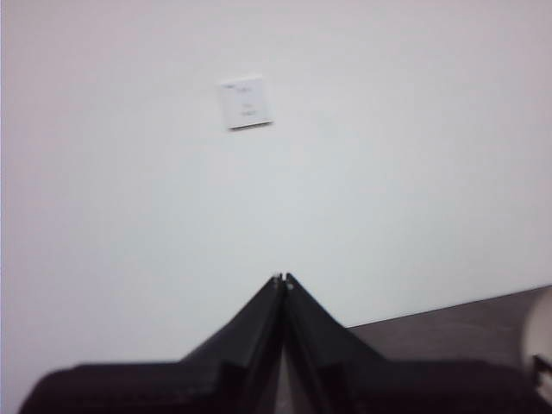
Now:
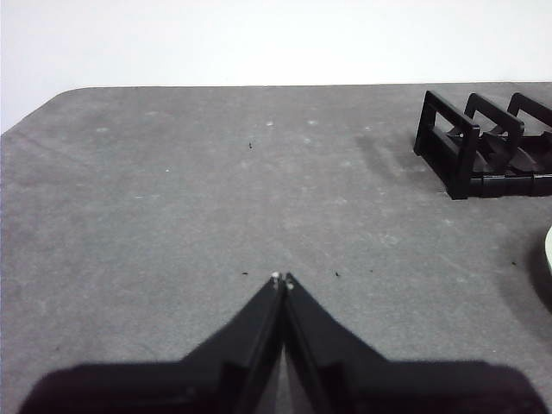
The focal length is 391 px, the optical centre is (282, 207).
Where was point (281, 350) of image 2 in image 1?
on the gripper
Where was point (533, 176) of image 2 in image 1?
out of view
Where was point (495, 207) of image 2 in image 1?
out of view
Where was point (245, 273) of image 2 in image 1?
out of view
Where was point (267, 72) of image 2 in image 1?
hidden
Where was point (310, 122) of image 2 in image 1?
hidden
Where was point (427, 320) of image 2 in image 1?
out of view
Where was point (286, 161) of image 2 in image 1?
out of view
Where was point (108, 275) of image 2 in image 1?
out of view
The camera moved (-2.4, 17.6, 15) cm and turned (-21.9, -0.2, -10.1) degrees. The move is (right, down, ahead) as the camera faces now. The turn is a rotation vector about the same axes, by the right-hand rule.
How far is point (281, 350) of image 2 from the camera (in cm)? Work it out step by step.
Match in image 1: it moves with the camera, so can't triangulate
Depth by eye ≈ 12.4 cm
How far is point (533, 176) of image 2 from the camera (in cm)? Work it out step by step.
Match in image 1: out of view, so can't triangulate
Depth by eye ≈ 39.6 cm
